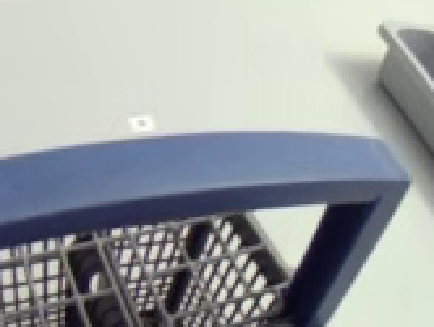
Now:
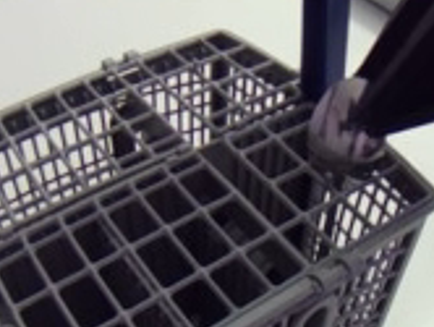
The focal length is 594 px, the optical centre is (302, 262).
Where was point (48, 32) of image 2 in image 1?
[51, 40]
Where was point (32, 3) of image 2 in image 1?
out of view
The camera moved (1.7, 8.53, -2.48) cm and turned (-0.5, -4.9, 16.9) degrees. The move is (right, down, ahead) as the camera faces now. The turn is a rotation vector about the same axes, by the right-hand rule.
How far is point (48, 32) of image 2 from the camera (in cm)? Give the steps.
In image 1: (51, 40)
Lens distortion: too large to triangulate
Estimated depth ~ 48.3 cm
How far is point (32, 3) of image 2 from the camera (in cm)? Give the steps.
In image 1: out of view, so can't triangulate
Estimated depth ~ 51.8 cm
